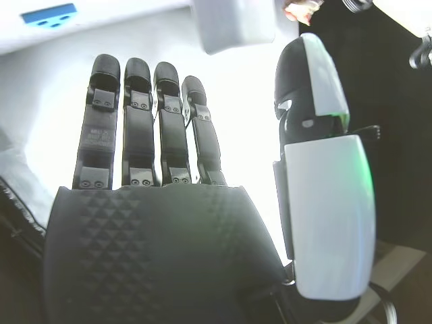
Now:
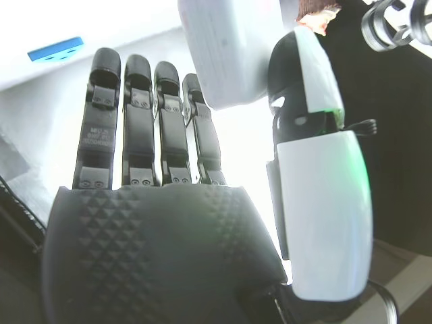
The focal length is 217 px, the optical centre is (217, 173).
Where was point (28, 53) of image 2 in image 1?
[21, 15]
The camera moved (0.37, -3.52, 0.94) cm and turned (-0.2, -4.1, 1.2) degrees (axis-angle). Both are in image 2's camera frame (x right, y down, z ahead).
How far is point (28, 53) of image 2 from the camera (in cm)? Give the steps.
Match in image 1: (21, 15)
Lens distortion: too large to triangulate
Depth by eye ≈ 20.7 cm
